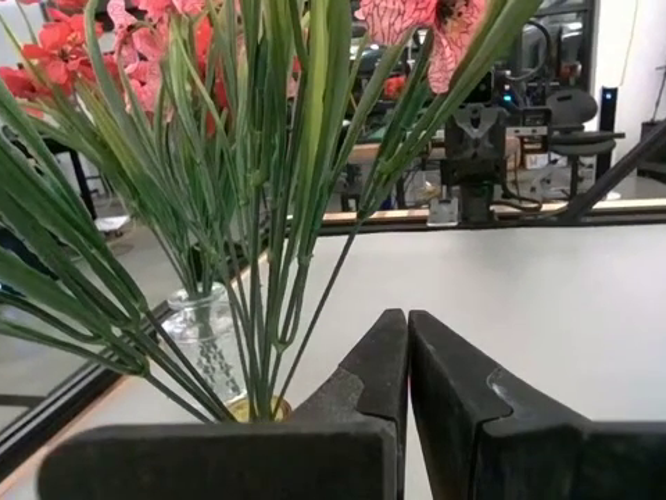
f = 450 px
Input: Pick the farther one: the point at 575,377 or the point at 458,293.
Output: The point at 458,293
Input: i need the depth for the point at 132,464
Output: 1.5in
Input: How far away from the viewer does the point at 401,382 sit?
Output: 2.8in
